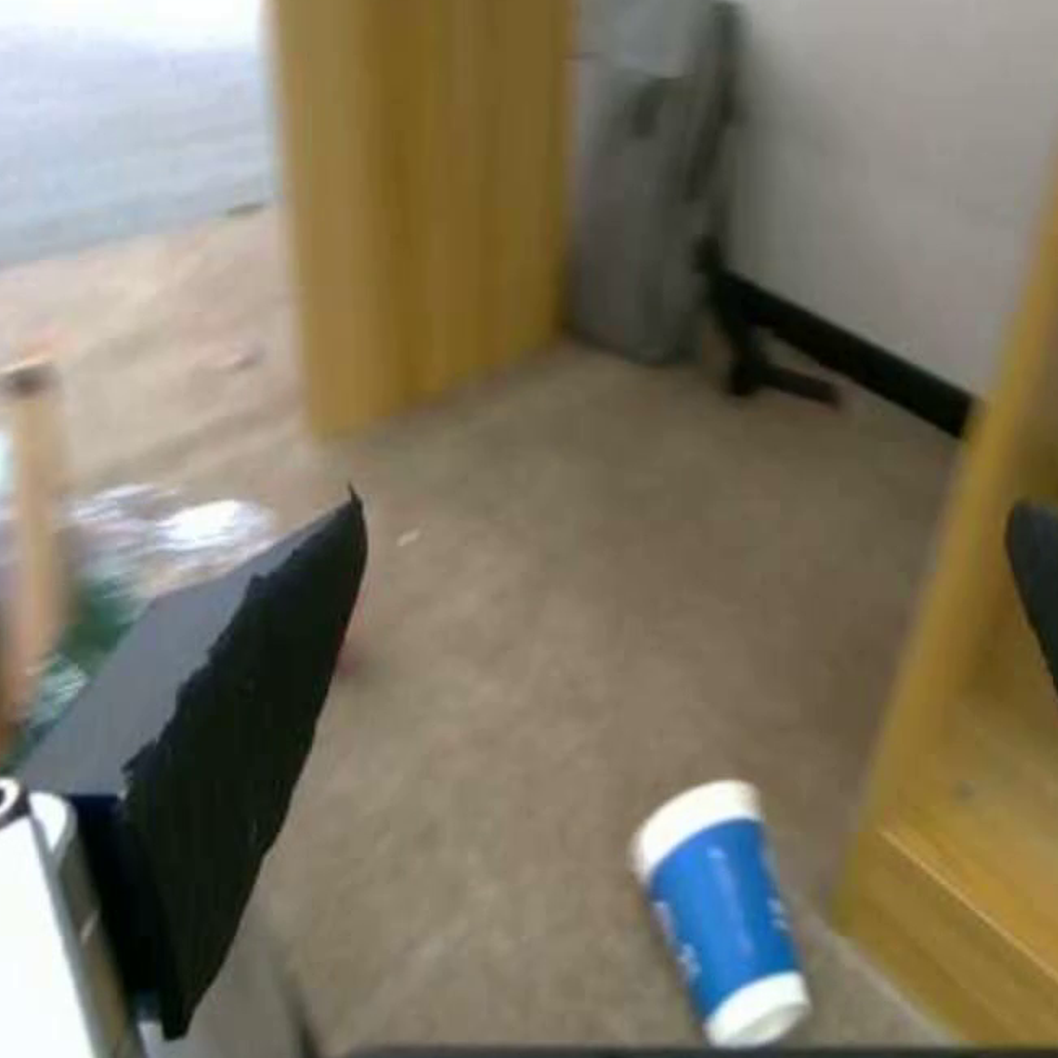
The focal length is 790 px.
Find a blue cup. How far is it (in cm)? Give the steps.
Pixel: (722, 909)
Edges: (662, 933), (783, 902)
Apparent span = √((783 − 662)² + (933 − 902)²) = 125 px
True span ≈ 8.1 cm
Depth = focal length × true span / apparent span = 790 × 8.1 / 125 = 51.2 cm
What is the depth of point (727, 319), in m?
1.142
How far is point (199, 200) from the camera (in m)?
1.394
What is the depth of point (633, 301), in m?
1.065
